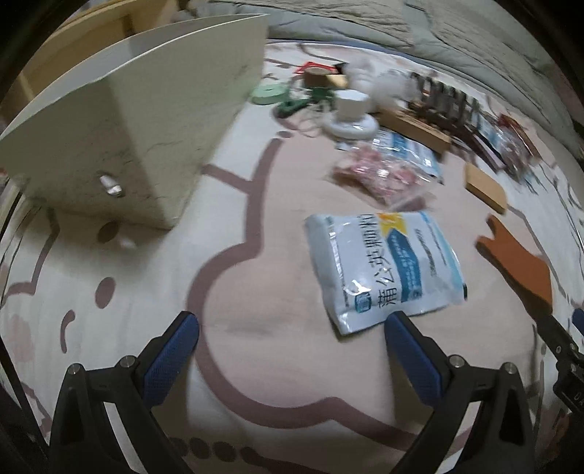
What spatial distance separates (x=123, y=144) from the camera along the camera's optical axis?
0.073 metres

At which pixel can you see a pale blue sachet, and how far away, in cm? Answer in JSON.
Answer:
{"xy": [383, 269], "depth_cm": 10.9}

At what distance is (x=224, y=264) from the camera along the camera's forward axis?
0.406 feet

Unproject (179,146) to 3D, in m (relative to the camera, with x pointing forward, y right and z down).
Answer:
(0.119, -0.070, -0.066)

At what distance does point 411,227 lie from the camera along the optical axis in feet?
0.403

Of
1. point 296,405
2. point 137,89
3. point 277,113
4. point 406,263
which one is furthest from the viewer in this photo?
point 277,113

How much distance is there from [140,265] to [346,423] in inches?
5.88

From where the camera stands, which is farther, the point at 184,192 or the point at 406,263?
the point at 184,192

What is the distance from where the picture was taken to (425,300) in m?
0.107

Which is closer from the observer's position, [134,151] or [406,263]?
[134,151]

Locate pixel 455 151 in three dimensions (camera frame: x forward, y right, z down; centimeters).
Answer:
(17.8, 18.1, -10.8)

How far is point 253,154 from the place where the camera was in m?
0.168

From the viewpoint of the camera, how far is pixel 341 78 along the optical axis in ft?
0.690

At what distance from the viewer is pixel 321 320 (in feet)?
0.356

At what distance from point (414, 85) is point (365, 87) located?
50mm

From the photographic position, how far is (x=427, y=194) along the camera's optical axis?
0.483 feet

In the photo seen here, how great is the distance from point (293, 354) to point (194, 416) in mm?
63

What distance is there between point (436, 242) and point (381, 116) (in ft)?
0.453

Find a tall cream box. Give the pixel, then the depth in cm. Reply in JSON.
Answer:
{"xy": [145, 120], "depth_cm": 7.7}
